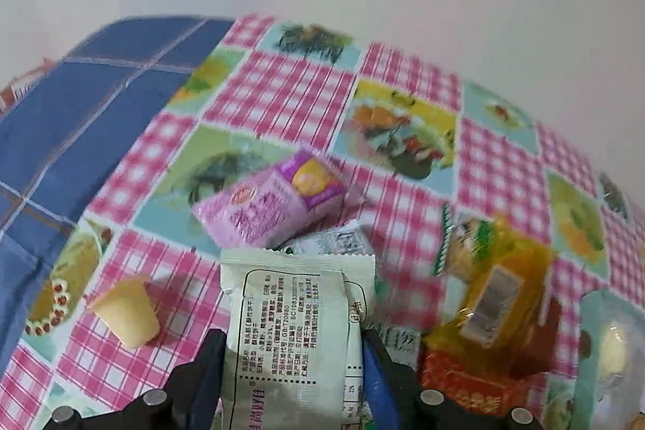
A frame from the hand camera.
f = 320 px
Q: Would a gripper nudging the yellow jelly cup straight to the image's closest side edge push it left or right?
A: left
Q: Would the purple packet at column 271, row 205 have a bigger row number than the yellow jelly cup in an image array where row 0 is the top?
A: no
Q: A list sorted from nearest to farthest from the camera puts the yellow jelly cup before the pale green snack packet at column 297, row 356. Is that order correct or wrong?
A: wrong
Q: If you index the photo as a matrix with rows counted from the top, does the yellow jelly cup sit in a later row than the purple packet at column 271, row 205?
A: yes
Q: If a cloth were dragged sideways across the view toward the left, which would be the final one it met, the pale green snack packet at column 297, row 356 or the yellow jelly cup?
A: the yellow jelly cup
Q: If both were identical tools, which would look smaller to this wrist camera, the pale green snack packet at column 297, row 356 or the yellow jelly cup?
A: the yellow jelly cup
